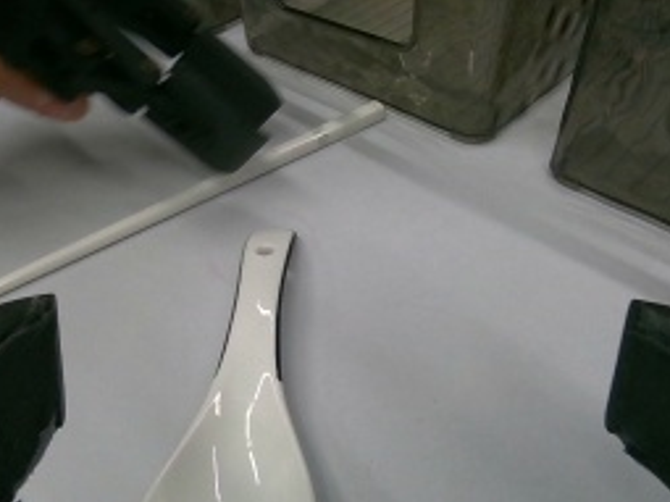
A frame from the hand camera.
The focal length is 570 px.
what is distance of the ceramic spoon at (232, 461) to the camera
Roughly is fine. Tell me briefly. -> The ceramic spoon at (232, 461) lies at roughly 14 centimetres from the camera.
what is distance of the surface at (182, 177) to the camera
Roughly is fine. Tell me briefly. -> The surface at (182, 177) lies at roughly 24 centimetres from the camera.
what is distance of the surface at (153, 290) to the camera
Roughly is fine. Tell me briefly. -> The surface at (153, 290) lies at roughly 19 centimetres from the camera.
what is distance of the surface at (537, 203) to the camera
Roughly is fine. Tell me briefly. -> The surface at (537, 203) lies at roughly 21 centimetres from the camera.
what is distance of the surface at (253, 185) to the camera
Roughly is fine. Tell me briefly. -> The surface at (253, 185) lies at roughly 23 centimetres from the camera.
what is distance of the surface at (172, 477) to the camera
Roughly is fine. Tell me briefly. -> The surface at (172, 477) lies at roughly 14 centimetres from the camera.
